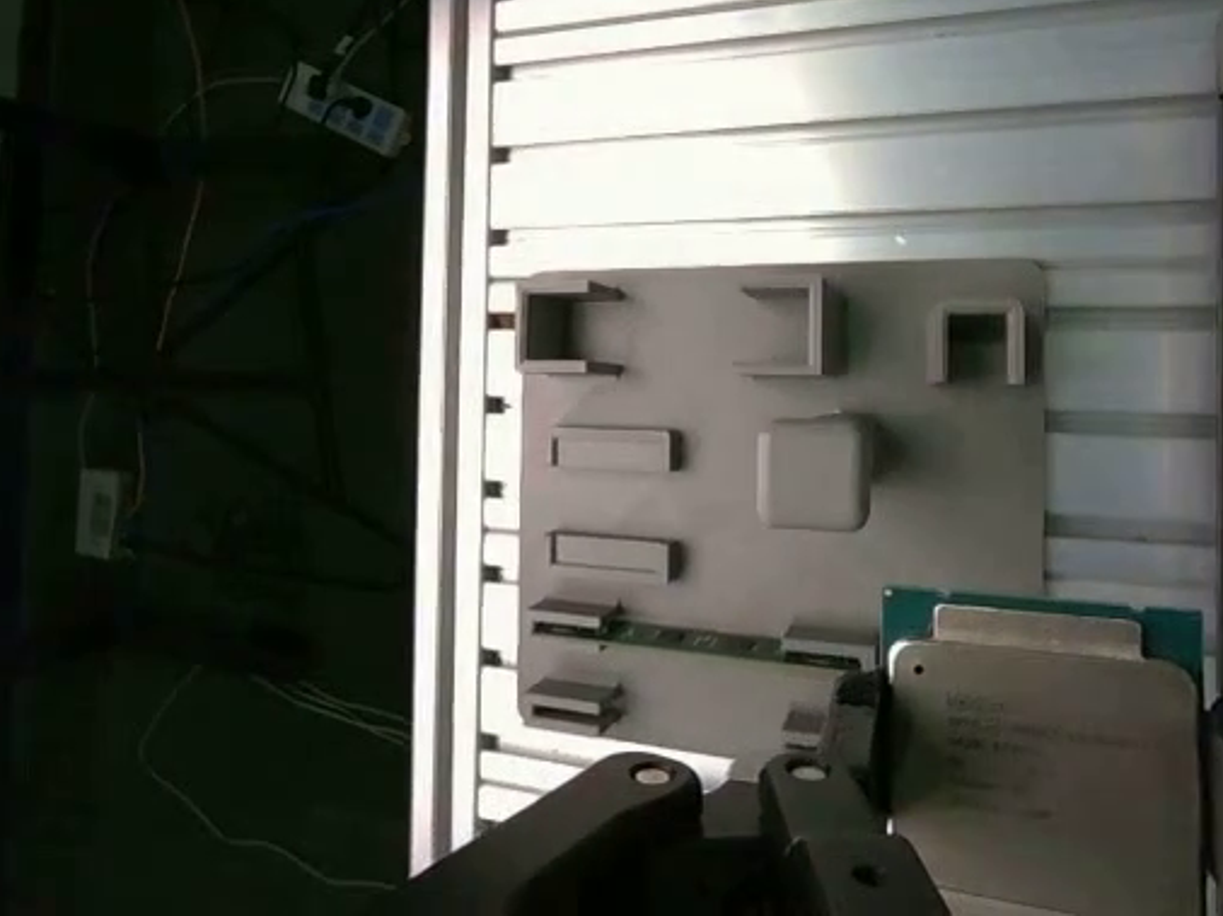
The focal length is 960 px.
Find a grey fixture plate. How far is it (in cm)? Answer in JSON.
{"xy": [774, 460], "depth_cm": 24.5}
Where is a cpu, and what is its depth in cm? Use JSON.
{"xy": [1042, 752], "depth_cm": 14.2}
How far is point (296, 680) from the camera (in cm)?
134.8
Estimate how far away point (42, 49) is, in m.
1.540
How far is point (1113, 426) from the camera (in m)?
0.329
